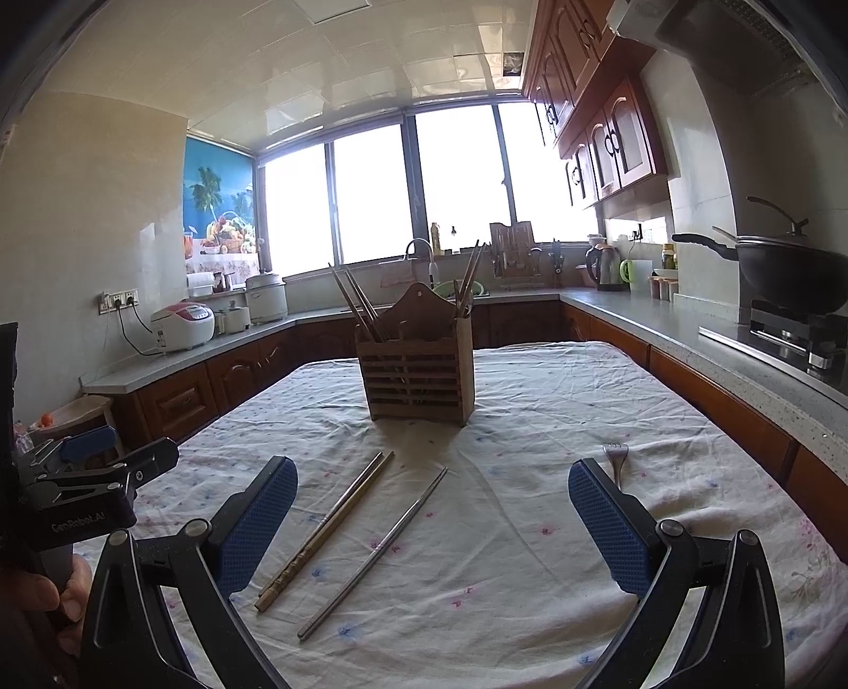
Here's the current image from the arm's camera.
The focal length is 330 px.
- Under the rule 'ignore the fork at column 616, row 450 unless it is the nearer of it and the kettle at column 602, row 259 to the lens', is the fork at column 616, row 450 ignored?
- no
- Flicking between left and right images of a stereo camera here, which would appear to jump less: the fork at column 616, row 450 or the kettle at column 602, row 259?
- the kettle
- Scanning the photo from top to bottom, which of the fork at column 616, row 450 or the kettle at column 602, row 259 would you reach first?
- the kettle
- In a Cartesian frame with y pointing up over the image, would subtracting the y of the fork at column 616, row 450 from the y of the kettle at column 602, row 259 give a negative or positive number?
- positive
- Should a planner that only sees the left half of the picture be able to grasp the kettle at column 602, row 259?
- no
